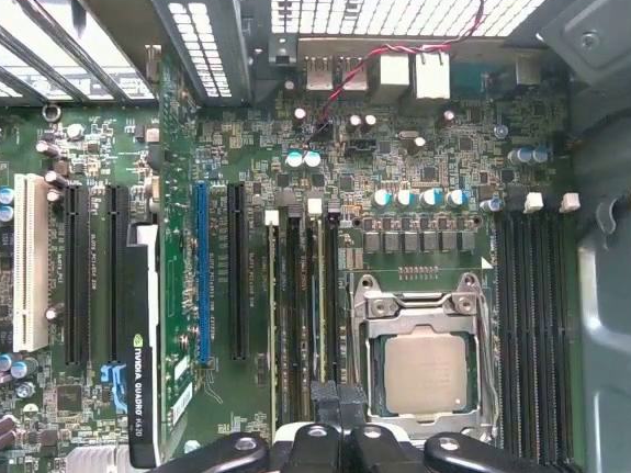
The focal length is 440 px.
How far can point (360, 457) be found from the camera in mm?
103

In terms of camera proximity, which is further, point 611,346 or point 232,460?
point 611,346

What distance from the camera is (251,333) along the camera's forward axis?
0.742 ft

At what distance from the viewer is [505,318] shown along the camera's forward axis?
23.4 cm

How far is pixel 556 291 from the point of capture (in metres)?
0.236

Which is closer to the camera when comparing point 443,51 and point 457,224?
point 443,51

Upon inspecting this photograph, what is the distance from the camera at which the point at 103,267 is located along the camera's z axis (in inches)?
8.68

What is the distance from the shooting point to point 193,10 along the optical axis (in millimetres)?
139

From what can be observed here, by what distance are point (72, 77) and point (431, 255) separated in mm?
195

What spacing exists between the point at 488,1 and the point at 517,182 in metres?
0.102

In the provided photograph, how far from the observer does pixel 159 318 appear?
15.7 centimetres

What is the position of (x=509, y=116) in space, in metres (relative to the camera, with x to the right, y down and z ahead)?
(0.109, -0.067, 0.243)

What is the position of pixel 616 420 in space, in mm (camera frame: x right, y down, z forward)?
(152, 93, 220)

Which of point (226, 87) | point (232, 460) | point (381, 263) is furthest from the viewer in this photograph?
point (381, 263)

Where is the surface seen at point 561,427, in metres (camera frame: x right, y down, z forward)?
(0.133, 0.103, 0.234)

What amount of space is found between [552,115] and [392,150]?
9.5cm

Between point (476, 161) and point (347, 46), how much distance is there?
3.73 inches

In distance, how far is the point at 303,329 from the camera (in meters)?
0.225

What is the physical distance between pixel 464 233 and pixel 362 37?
0.364ft

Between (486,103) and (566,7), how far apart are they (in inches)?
2.69

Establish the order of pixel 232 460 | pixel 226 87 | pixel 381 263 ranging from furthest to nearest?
1. pixel 381 263
2. pixel 226 87
3. pixel 232 460

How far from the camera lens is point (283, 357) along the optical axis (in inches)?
8.81

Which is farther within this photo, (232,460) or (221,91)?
(221,91)
